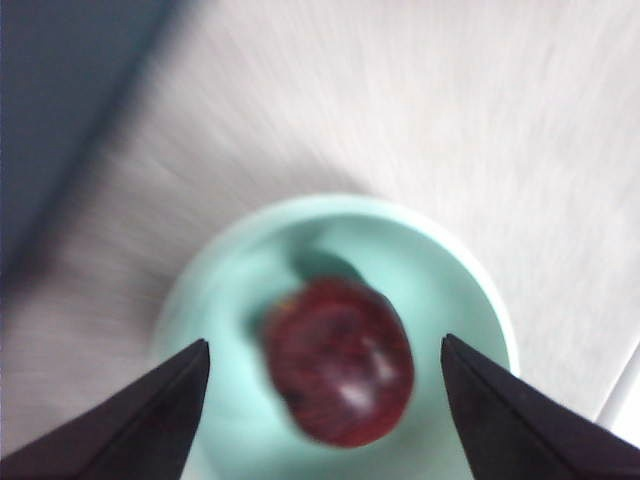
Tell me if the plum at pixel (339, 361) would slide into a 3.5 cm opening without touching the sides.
no
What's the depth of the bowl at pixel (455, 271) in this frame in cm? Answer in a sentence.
The depth is 15.9 cm.
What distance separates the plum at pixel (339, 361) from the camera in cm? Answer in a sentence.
That's 14.6 cm.
